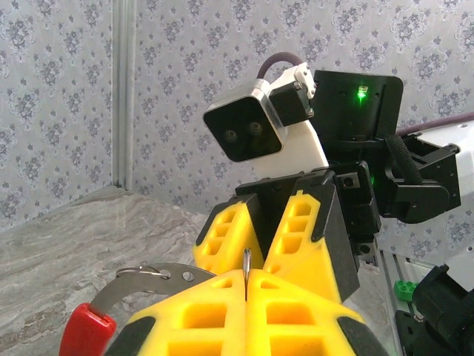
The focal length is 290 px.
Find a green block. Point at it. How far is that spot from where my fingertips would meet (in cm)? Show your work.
Where the fingertips would meet: at (244, 287), depth: about 9.3 cm
Green block: at (404, 289), depth: about 54.1 cm
Ahead = object depth - fingertip depth = 54.1 - 9.3 = 44.8 cm
Right of the fingertips: about 30.6 cm
Down from the fingertips: about 17.4 cm
Straight-line distance = sqrt(ahead^2 + right^2 + down^2) = sqrt(44.8^2 + 30.6^2 + 17.4^2) = 57.0 cm
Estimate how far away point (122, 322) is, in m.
0.410
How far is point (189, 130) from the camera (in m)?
0.781
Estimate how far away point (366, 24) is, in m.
0.590
